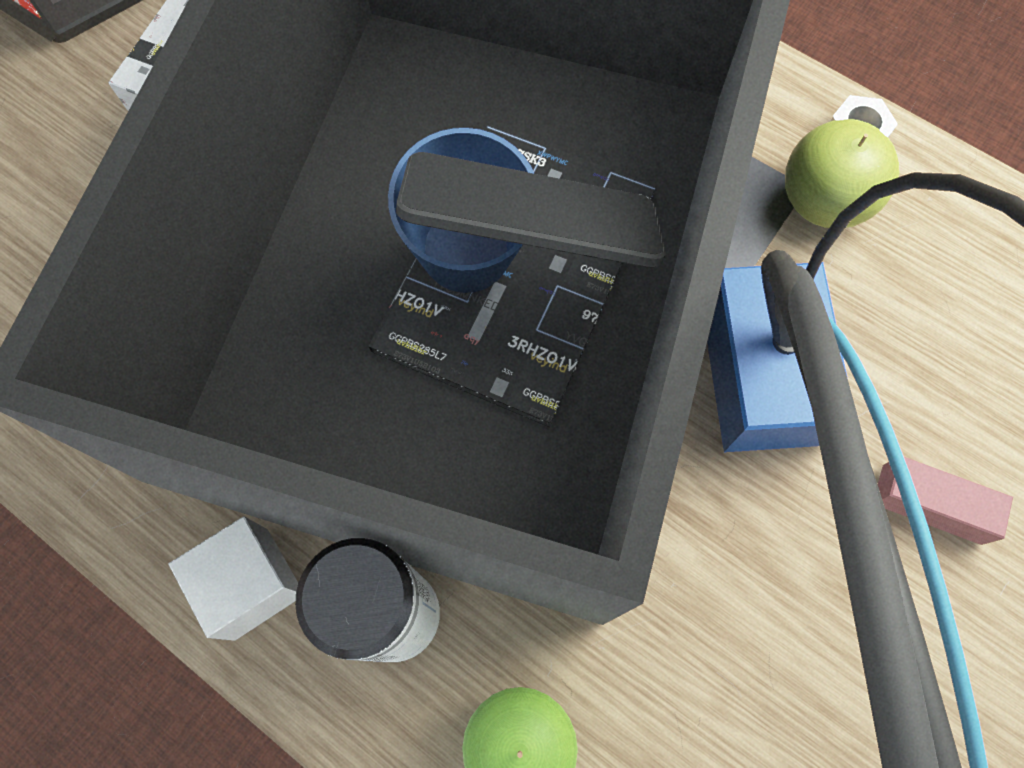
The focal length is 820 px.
the block near (951, 502) camera depth (millimeters) = 482
the can near (365, 603) camera depth (millimeters) = 363
the phone near (530, 209) camera depth (millimeters) = 432
